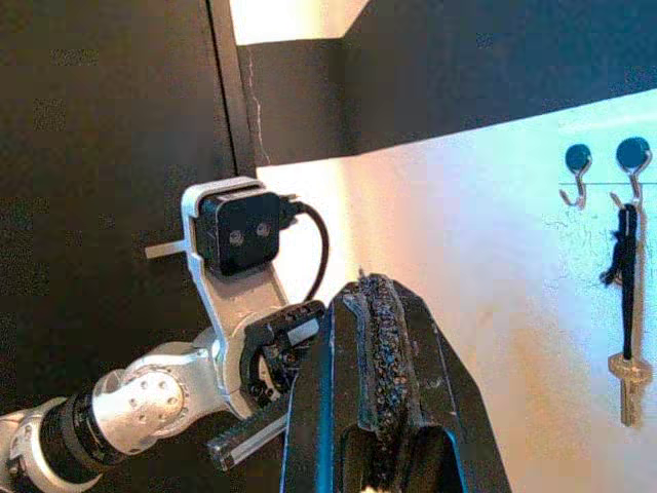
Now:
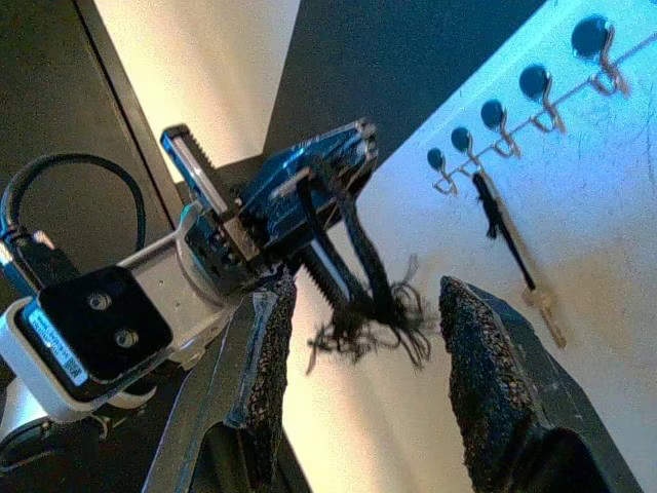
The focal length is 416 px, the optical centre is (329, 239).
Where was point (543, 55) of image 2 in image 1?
out of view
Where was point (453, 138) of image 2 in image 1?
[619, 147]
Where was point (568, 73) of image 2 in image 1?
out of view
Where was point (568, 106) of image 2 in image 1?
out of view
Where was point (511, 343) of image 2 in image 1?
on the gripper
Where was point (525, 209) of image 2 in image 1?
out of view
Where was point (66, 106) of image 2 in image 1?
out of view
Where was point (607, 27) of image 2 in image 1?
out of view
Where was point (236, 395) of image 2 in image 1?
on the gripper
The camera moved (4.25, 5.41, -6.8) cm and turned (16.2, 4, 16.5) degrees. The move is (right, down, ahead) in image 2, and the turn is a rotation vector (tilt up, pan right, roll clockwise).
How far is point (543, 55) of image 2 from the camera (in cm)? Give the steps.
In image 1: out of view, so can't triangulate
Depth by eye: about 25.0 cm
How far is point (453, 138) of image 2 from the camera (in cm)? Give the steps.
In image 1: (619, 147)
Lens distortion: small
Without the rotation = (619, 147) rotated by (-16.2, -4, -16.5) degrees = (548, 198)
Disparity in x = 548 - 453 = 95 px
Pixels from centre = 548 - 329 = 219 px
Depth = (focal length * move right - pixels from centre * move ahead) / disparity = (416 * 4.25 - 219 * (-6.8)) / 95 = (1768 - (-1489.2)) / 95 = 3257.2 / 95 = 34.3 cm
